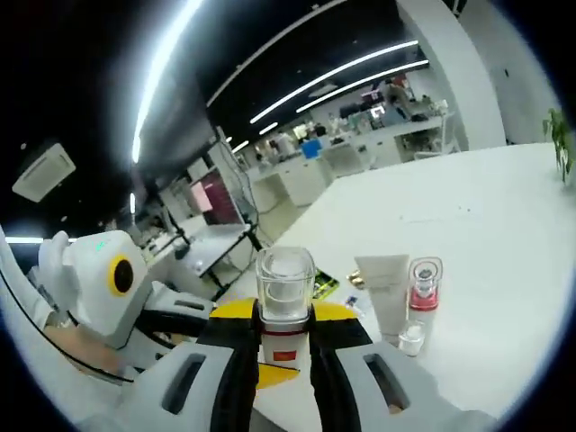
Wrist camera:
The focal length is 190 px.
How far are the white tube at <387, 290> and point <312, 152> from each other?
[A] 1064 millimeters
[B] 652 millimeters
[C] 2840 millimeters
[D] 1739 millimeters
[C]
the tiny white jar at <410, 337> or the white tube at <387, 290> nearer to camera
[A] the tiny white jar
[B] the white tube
[A]
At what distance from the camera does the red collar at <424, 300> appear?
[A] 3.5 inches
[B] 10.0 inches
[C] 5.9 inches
[C]
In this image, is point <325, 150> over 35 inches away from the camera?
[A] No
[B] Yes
[B]
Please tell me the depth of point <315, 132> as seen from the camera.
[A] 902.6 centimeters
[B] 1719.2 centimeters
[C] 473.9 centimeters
[C]
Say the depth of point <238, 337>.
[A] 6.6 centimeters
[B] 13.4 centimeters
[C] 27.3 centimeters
[A]
